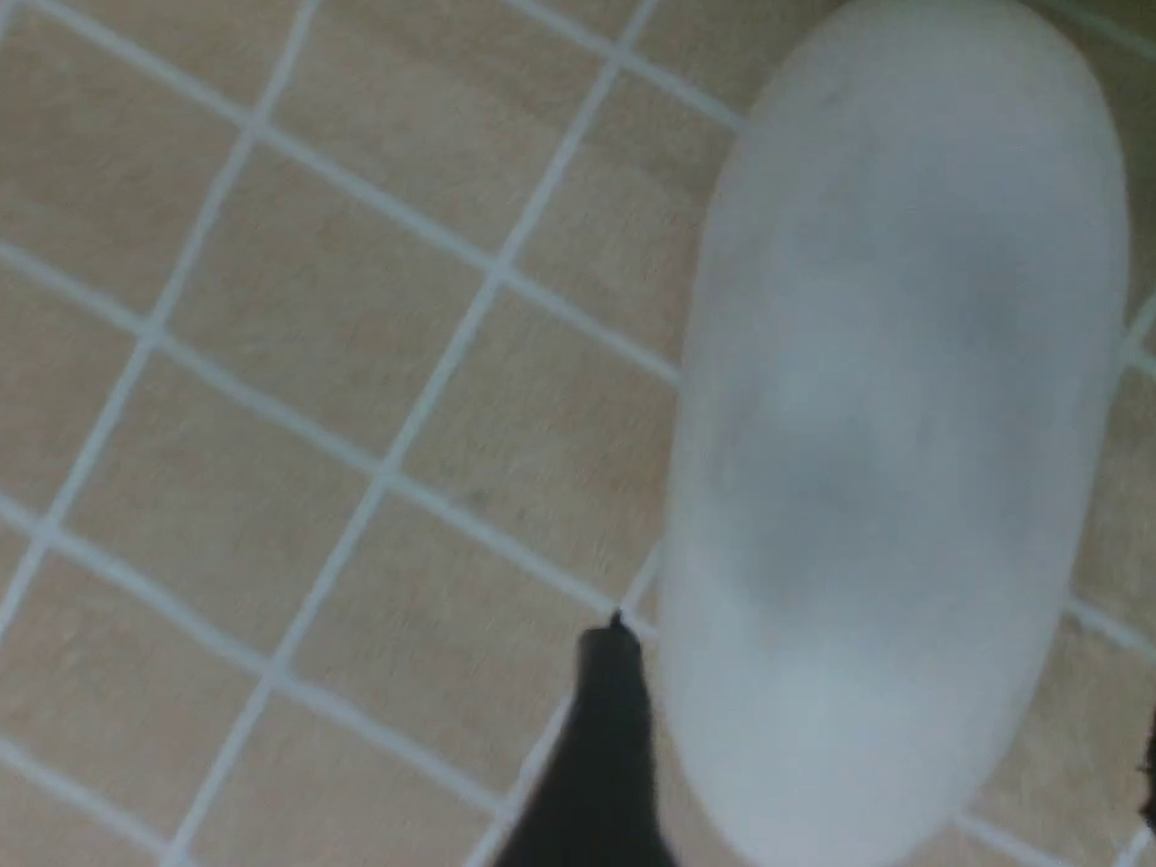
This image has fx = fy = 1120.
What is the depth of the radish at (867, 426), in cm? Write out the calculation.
Real span ≈ 6.0 cm
Edge pixels: (679, 403), (1099, 456)
Apparent span = √((1099 − 679)² + (456 − 403)²) = 423 px
Depth = focal length × real span / apparent span = 1120 × 6.0 / 423 = 15.9 cm
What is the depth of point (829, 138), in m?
0.15
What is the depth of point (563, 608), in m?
0.20
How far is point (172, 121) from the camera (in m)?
0.20
